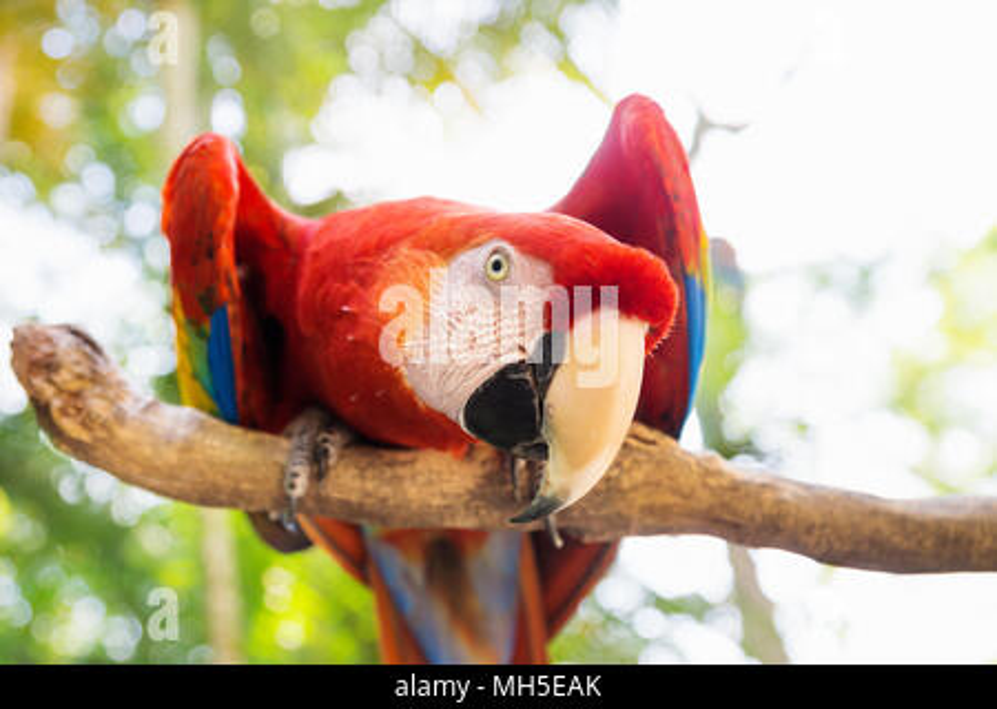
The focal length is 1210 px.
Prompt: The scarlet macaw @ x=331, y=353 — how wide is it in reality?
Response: 0.190 m

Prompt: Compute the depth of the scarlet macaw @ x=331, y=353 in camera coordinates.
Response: 0.419 m

